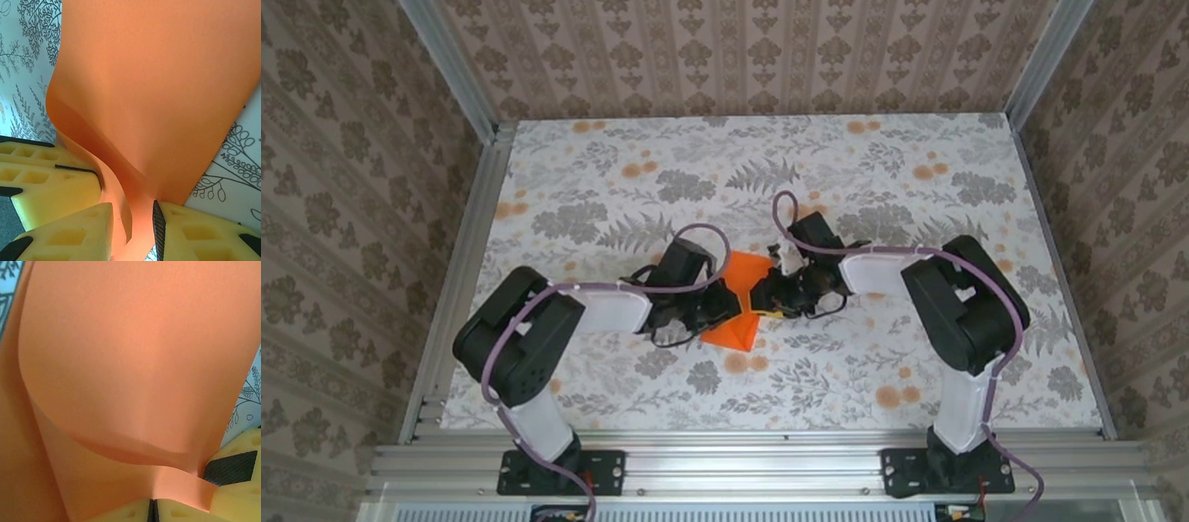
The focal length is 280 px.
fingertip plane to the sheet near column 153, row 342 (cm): 1.7
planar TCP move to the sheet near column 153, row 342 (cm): left: 0.0, then up: 5.2
